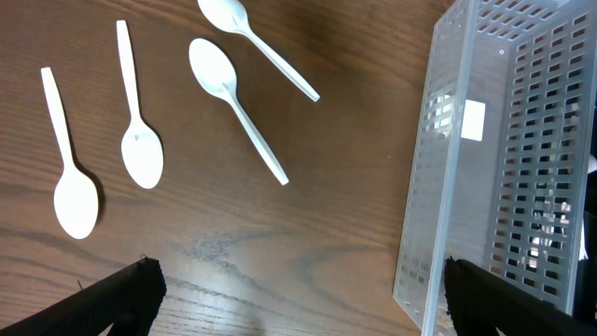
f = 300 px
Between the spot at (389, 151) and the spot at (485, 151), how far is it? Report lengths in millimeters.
117 millimeters

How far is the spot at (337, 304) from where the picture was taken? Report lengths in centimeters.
31.8 centimeters

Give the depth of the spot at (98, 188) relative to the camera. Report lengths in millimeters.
291 millimeters

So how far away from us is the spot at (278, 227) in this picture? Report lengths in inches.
12.3 inches

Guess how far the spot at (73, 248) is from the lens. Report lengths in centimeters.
28.6 centimeters

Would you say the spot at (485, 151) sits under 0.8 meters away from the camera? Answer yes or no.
Yes

